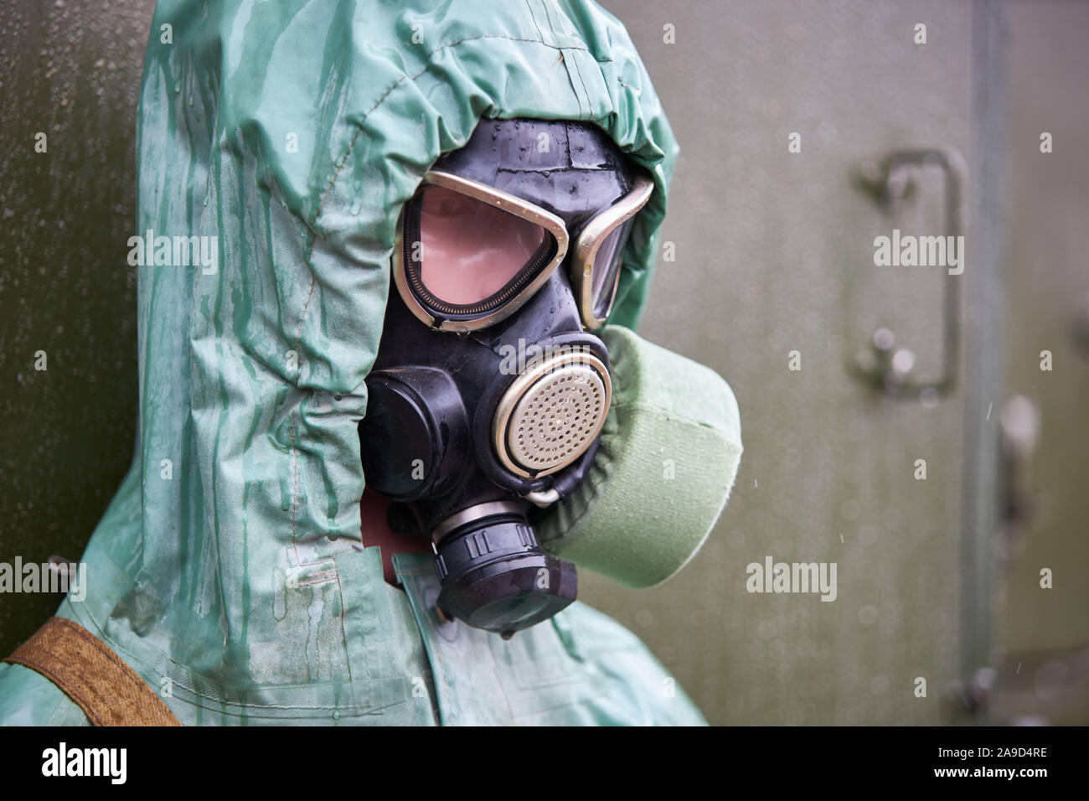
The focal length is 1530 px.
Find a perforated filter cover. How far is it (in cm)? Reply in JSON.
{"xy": [554, 414], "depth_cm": 72.3}
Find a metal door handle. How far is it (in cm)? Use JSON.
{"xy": [883, 341], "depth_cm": 115.4}
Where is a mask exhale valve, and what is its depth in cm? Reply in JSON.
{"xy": [499, 570], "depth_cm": 71.4}
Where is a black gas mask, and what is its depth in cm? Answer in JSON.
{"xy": [499, 355], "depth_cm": 72.1}
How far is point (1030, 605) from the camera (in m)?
1.477
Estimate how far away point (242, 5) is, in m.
0.686
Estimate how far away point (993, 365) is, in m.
1.264
